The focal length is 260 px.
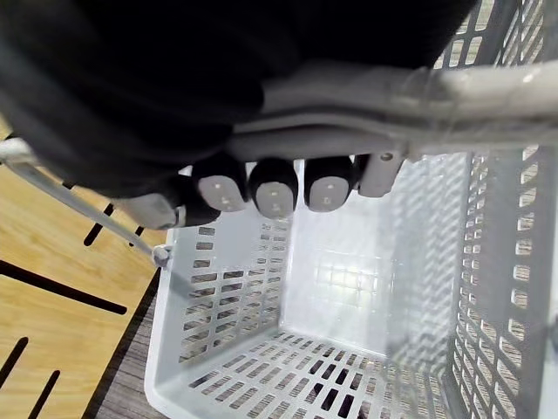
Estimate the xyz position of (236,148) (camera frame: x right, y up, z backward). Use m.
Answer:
(-0.010, 0.021, -0.078)

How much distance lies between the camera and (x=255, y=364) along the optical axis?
26.7cm

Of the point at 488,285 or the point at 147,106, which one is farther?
the point at 488,285

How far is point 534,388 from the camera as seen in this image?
0.331ft

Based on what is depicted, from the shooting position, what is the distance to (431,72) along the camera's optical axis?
0.182 feet

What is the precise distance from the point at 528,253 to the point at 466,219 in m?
0.172

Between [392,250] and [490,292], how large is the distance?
0.450 ft

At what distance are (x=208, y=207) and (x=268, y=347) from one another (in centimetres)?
25.1

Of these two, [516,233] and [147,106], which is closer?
[147,106]

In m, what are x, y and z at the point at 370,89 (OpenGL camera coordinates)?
(0.022, 0.029, -0.058)

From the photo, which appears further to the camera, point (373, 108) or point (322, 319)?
point (322, 319)

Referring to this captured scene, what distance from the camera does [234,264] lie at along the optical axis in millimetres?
280

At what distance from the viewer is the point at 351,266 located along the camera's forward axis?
0.327 meters

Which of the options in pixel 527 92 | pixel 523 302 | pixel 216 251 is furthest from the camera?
pixel 216 251

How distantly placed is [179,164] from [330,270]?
0.301 metres

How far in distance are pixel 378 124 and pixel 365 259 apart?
0.929 feet

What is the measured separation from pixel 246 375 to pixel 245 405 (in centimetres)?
3.4

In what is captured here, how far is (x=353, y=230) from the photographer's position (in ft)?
1.075

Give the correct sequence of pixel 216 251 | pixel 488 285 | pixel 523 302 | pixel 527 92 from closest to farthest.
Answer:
pixel 527 92, pixel 523 302, pixel 488 285, pixel 216 251

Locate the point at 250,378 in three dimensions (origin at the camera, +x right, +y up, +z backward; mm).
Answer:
(-20, -148, -247)

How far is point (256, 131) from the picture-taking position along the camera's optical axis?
0.235 ft

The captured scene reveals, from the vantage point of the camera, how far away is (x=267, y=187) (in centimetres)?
8.2

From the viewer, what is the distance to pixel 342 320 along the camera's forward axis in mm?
325
